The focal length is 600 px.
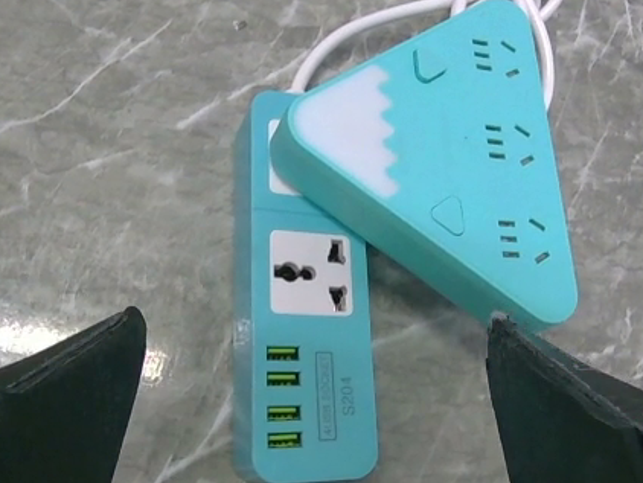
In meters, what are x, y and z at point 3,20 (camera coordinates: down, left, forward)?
(-0.099, 0.142, 0.271)

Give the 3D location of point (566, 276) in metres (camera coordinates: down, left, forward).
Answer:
(0.014, -0.096, 0.231)

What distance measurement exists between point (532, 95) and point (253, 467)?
0.190 metres

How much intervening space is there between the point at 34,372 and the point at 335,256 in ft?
0.492

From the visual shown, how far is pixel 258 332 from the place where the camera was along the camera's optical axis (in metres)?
0.221

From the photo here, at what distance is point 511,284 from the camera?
8.79 inches

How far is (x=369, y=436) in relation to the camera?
222mm

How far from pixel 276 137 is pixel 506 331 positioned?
0.129m

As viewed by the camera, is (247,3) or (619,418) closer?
(619,418)

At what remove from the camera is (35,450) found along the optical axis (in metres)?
0.097

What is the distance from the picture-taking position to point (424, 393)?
266 mm

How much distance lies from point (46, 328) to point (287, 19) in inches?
7.51

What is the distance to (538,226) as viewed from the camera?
0.237 m

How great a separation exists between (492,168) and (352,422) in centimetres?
11.4

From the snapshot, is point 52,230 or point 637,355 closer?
point 52,230

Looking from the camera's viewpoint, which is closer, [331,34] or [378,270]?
[378,270]

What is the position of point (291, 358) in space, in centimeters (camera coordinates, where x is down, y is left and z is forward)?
(4.4, 1.1, 22.3)

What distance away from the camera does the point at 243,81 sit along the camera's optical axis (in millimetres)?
293

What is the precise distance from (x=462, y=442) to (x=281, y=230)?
0.413ft

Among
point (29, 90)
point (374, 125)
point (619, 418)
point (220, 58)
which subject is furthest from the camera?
point (220, 58)

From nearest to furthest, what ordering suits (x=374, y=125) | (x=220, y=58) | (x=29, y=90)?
1. (x=374, y=125)
2. (x=29, y=90)
3. (x=220, y=58)

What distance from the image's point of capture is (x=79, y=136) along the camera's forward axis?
0.861 ft

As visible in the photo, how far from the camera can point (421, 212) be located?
22.2 cm
